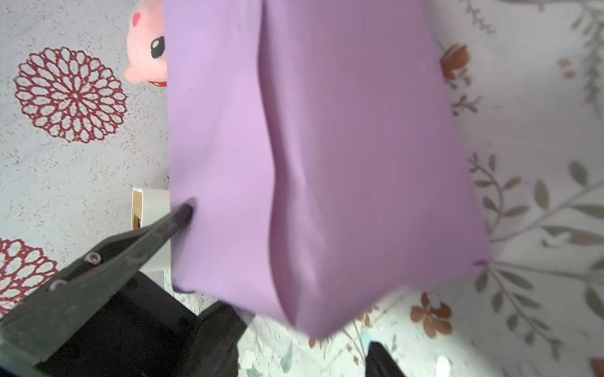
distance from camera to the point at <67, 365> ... 12 centimeters
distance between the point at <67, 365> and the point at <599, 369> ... 19 centimeters
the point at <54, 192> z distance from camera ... 52 centimeters
